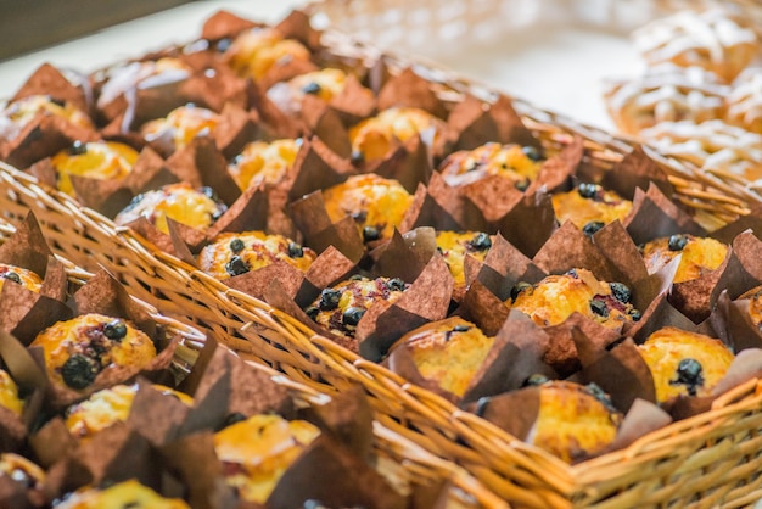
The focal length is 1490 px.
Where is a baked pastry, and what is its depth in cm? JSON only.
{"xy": [575, 300], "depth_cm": 74.8}
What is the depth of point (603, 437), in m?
0.660
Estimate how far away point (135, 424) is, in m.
0.643
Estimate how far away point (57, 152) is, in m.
0.911
